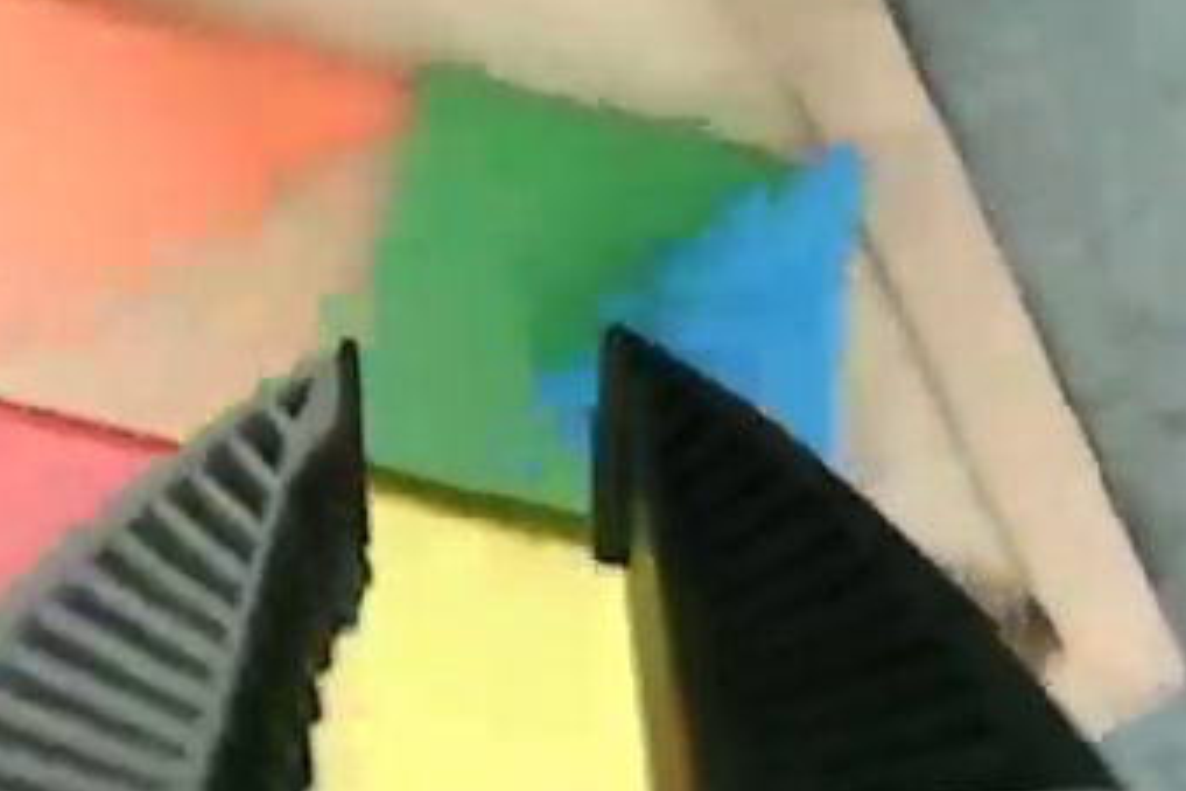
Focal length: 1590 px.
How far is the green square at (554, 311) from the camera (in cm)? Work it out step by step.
True size ≈ 3.6 cm
Endpoints: (506, 500), (606, 110)
Size in the image = √((606 − 506)² + (500 − 110)²) = 403 px
Depth = focal length × true size ÷ size in the image = 1590 × 3.6 ÷ 403 = 14.2 cm
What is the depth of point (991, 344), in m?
0.139
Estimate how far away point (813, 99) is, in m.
0.132
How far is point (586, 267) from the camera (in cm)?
13.7
